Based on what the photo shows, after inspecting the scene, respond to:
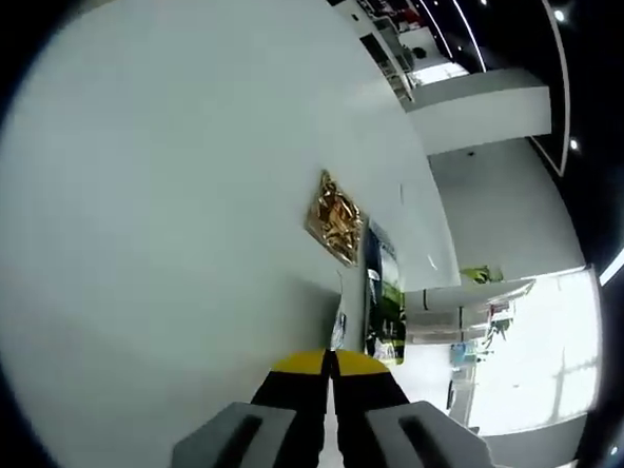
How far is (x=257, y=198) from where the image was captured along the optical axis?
0.128 m

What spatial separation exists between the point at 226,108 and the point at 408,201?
1.222ft

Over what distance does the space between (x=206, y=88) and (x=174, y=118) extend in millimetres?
35

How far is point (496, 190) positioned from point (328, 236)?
3.145 metres

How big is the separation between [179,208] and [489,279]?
1.179 m

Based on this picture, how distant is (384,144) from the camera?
0.358 m

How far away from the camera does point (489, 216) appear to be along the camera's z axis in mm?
2094

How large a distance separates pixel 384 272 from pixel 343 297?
89 millimetres

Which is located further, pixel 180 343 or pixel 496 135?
pixel 496 135

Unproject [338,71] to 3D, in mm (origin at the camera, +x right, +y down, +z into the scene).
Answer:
(37, -259, 282)

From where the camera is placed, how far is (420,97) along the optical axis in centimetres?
201.6

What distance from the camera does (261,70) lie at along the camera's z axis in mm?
148

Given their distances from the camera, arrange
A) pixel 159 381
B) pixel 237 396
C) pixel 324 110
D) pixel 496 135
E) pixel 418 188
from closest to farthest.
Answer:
pixel 159 381
pixel 237 396
pixel 324 110
pixel 418 188
pixel 496 135

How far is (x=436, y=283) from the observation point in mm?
524

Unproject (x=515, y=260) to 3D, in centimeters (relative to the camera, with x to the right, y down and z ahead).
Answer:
(225.1, 26.0, 168.4)

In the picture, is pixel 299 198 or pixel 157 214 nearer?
pixel 157 214

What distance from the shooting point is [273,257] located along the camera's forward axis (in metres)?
0.129

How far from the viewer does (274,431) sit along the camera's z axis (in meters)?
0.044

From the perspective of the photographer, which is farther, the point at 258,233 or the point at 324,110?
the point at 324,110

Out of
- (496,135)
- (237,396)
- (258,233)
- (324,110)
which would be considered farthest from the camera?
(496,135)

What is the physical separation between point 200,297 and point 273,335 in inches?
1.90

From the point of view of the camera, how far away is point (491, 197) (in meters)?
2.153

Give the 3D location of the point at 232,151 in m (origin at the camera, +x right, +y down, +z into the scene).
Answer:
(-0.047, -0.048, 0.118)
